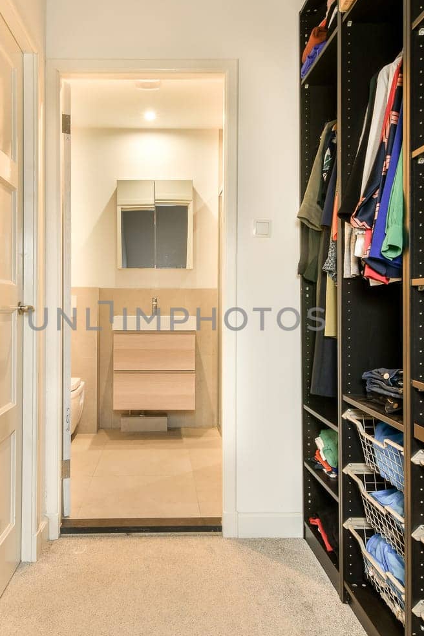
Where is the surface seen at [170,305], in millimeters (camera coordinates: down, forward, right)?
(-102, 4694, -346)

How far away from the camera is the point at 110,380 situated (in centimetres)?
466

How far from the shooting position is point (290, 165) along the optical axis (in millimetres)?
2633

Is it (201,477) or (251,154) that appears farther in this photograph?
(201,477)

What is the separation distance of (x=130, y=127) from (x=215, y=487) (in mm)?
2931

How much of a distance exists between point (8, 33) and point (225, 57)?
99 cm

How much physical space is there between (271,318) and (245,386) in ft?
1.09

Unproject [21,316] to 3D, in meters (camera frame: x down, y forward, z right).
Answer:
(0.00, 2.28, -0.78)

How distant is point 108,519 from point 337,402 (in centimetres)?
124

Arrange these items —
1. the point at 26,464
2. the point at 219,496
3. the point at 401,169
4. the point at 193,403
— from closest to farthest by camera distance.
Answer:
1. the point at 401,169
2. the point at 26,464
3. the point at 219,496
4. the point at 193,403

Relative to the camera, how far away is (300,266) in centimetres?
256

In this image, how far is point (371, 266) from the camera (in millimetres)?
1705

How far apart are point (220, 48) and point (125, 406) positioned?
2.64 metres

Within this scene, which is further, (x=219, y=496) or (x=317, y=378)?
(x=219, y=496)

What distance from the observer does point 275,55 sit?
2.63 metres

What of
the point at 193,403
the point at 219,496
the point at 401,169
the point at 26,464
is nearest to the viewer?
the point at 401,169

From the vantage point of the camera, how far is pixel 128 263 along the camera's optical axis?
15.2ft

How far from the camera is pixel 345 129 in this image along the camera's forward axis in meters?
1.96

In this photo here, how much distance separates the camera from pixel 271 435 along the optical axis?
103 inches

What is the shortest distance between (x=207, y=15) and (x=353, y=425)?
6.34 feet

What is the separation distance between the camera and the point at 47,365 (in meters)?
2.56

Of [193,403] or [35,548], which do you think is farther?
[193,403]

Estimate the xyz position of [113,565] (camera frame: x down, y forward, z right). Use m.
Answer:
(1.01, 2.28, -0.40)
